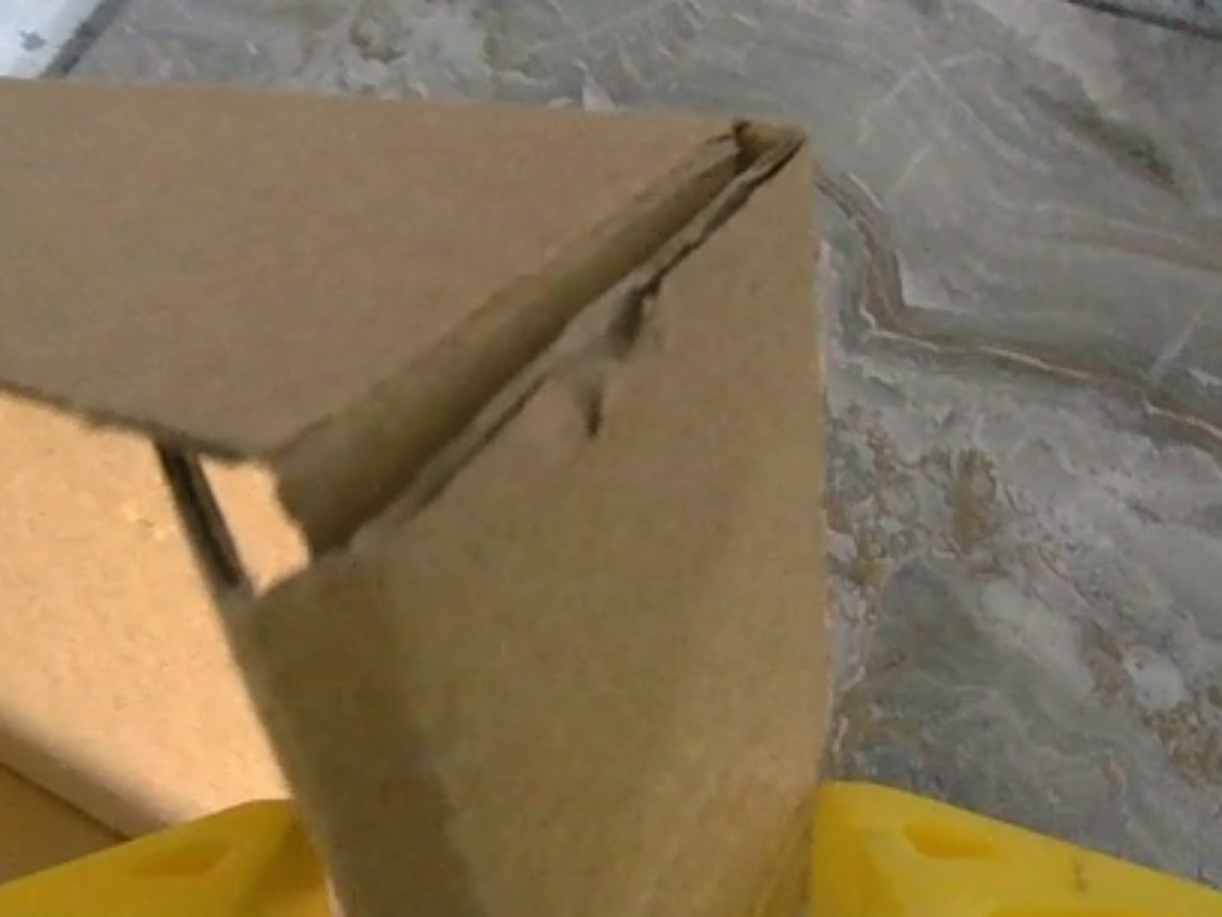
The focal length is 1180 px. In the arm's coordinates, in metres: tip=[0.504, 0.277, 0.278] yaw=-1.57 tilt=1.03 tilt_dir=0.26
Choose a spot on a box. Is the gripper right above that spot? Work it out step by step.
Box: at (339, 453)
Spot straight below the gripper: (566, 848)
Offset right in the image ~ 0.011 m (measured in the arm's xy plane; from this camera angle, the point appears left of the landing spot)
Offset up in the image ~ 0.008 m
Image right, in the arm's axes = (cos(yaw), sin(yaw)) = (cos(-1.57), sin(-1.57)) = (0.001, -1.000)
Image up, in the arm's axes = (-sin(yaw), cos(yaw)) = (1.000, 0.001)
Move = offset right * image right + offset up * image up = 0.011 * (0.001, -1.000) + 0.008 * (1.000, 0.001) = (0.008, -0.011) m
Target = tip + move = (0.504, 0.277) + (0.008, -0.011) = (0.512, 0.266) m
Distance to move = sqrt(0.008**2 + (-0.011)**2) = 0.014 m
Lined up (within 0.02 m)? 0.014 < 0.02, so yes
